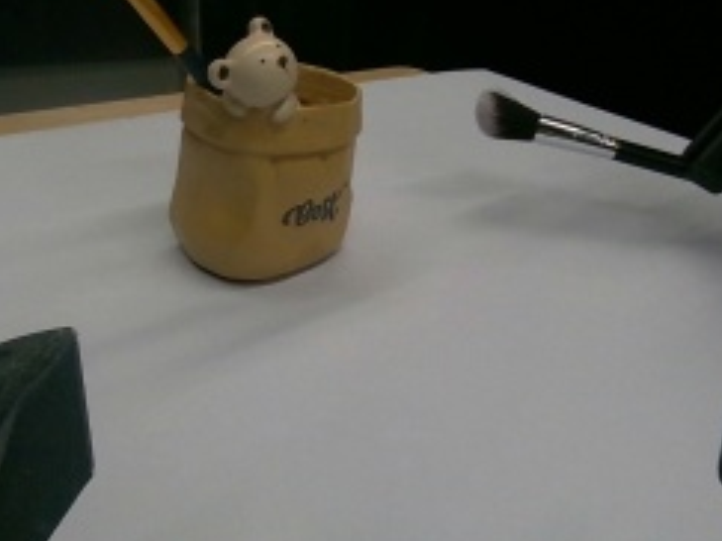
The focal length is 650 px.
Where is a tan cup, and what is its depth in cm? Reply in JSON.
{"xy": [262, 191], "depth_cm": 26.2}
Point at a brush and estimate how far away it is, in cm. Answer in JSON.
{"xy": [188, 57], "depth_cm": 24.7}
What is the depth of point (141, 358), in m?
0.238
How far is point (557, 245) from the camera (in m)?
0.351
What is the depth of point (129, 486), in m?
0.189
